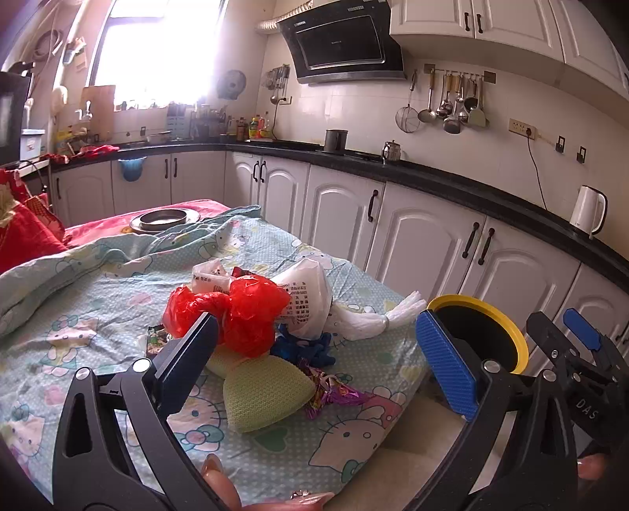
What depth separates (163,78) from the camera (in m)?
1.359

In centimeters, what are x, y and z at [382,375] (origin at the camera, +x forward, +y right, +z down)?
(24.7, 8.0, 14.6)

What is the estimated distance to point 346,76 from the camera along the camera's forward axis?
1.330 meters

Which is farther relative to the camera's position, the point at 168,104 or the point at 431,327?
the point at 168,104

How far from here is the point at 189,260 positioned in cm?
40.2

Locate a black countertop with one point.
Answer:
(433, 177)

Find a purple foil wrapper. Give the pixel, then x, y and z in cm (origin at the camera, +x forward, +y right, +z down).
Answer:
(334, 393), at (19.1, 1.9, 12.9)

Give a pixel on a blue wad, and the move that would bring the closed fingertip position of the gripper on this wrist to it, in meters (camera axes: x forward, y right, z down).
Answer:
(302, 345), offset (0.127, -0.013, 0.072)

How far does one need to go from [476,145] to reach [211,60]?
7.310 ft

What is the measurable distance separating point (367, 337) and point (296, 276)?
13.2 centimetres

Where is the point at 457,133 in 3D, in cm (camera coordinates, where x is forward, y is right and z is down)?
(104.9, 79.2, -64.7)

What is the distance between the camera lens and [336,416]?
0.639ft

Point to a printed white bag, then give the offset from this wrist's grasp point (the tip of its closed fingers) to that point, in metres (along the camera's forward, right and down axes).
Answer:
(304,302), offset (0.106, -0.009, 0.017)

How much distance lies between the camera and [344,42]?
1122mm

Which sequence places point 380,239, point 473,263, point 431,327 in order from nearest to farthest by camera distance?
point 431,327 < point 473,263 < point 380,239

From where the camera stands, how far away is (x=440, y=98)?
41.00 inches

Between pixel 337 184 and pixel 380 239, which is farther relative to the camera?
pixel 337 184

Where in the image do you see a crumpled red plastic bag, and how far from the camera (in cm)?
(243, 311), 19.9 cm

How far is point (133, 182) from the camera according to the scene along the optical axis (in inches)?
45.18

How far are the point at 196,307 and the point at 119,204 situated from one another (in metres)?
1.480

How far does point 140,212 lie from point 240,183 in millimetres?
986

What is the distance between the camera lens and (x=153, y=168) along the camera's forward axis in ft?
4.009

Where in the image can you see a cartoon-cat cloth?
(98,315)
